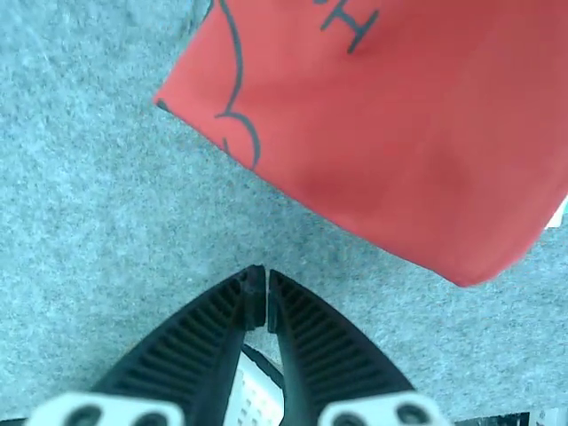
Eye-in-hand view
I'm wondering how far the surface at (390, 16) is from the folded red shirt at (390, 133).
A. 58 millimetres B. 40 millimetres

B.

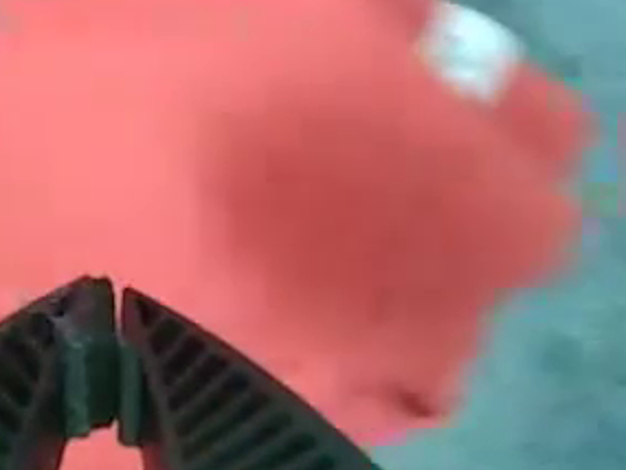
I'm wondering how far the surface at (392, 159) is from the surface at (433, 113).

11 millimetres

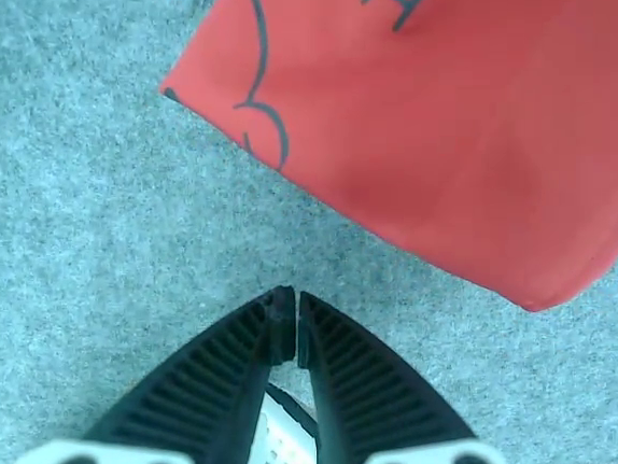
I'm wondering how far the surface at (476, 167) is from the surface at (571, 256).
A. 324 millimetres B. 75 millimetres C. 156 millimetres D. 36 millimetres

D.

